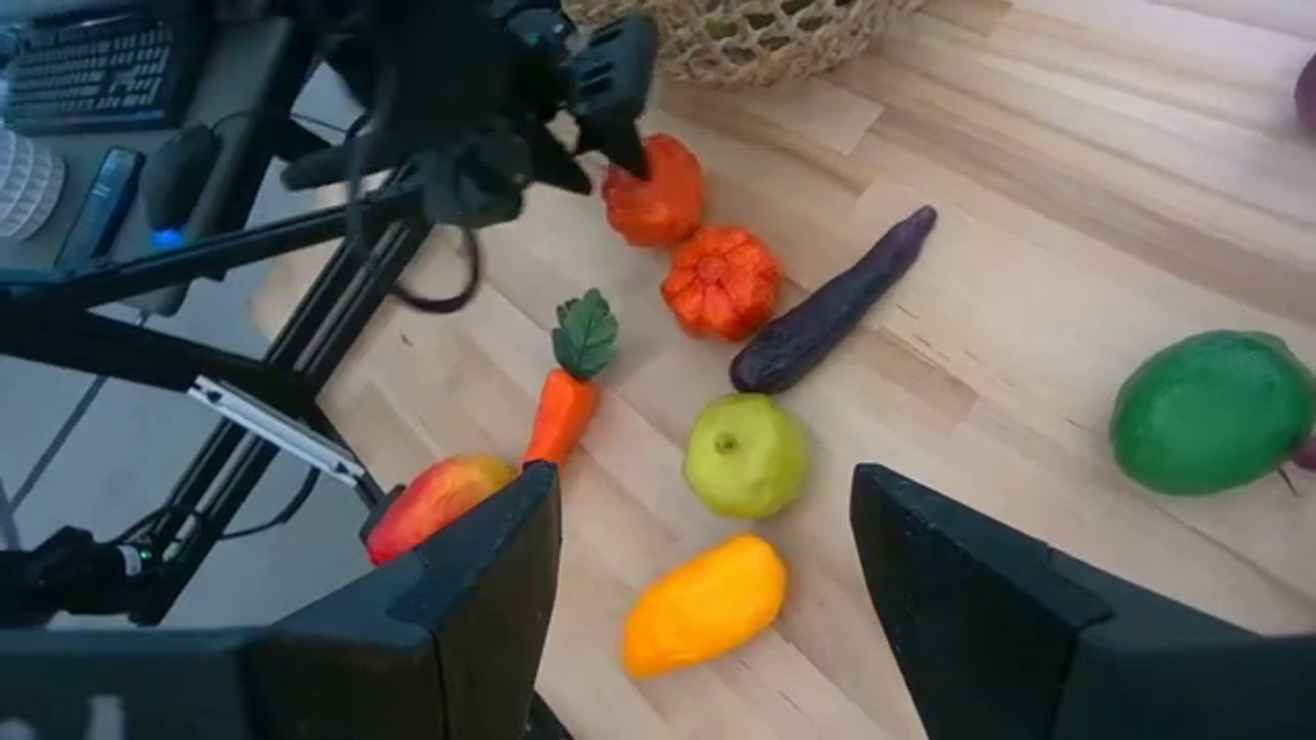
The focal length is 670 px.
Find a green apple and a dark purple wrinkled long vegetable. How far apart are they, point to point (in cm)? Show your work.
Green apple: at (747, 455), depth ≈ 37.8 cm
Dark purple wrinkled long vegetable: at (802, 336), depth ≈ 41.6 cm
Difference in the image plane ≈ 8.1 cm
Depth difference = 41.6 − 37.8 = 3.8 cm
Total distance = √(difference in the image plane² + depth difference²) = √(8.1² + 3.8²) = 8.9 cm
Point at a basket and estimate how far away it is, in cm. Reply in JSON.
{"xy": [737, 42], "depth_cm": 39.5}
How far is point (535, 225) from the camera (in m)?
0.574
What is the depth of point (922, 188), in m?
0.435
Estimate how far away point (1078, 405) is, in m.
0.366
